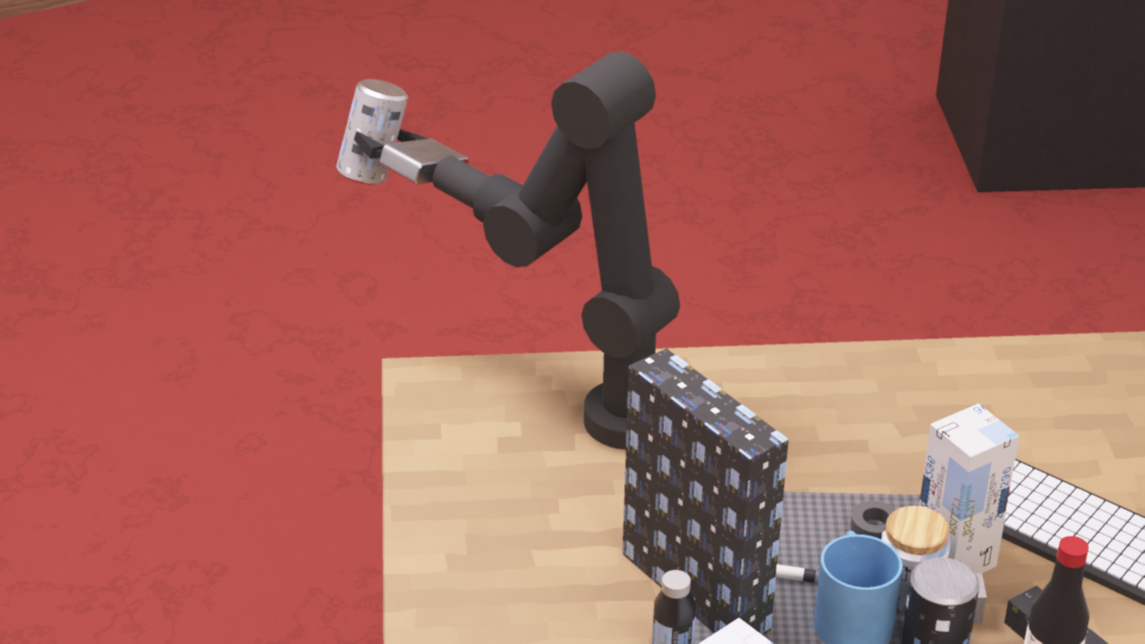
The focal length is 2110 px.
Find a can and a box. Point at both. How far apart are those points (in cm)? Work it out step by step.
Can: at (375, 123), depth: about 266.0 cm
Box: at (702, 491), depth: about 227.1 cm
Difference in the image plane: about 58.1 cm
Depth difference = 266.0 - 227.1 = 38.9 cm
Total distance = sqrt(difference in the image plane^2 + depth difference^2) = sqrt(58.1^2 + 38.9^2) = 69.9 cm
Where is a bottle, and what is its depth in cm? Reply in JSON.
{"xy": [674, 611], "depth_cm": 226.1}
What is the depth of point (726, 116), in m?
4.555
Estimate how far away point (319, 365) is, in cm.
382.0
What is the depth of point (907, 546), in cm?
233.4
